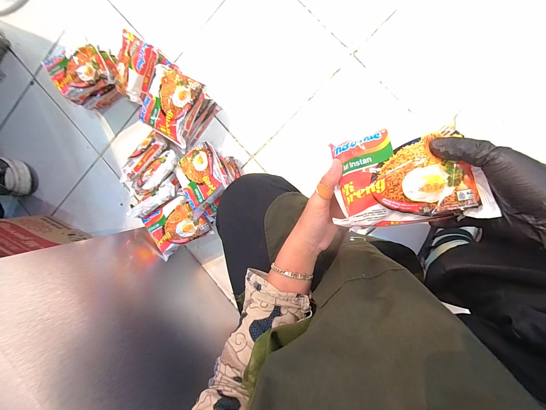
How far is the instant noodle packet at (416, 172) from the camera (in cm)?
24.7
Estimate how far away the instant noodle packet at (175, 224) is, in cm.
50.5
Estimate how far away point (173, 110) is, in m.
0.467
